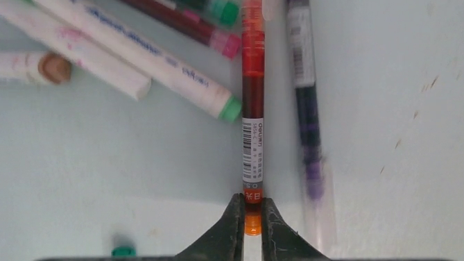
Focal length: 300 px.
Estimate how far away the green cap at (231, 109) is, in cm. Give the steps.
Real span ~ 1.0 cm
Endpoints: (226, 120), (237, 99)
Span in pixels = sqrt((237 - 226)**2 + (120 - 99)**2) = 24 px
Depth = focal length * real span / span in pixels = 300 * 1.0 / 24 = 12.5 cm
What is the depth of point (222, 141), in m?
0.14
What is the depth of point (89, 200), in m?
0.15
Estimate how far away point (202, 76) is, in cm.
12.5
